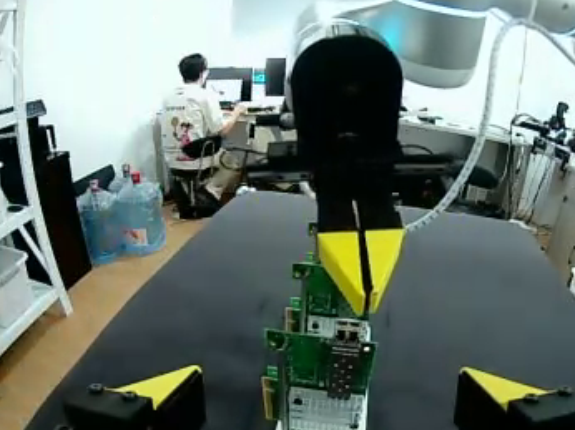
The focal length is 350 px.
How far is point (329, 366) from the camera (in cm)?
19.0
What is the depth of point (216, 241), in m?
0.595
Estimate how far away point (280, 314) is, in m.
0.438
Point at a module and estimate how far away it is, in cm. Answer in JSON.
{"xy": [314, 387], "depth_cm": 20.5}
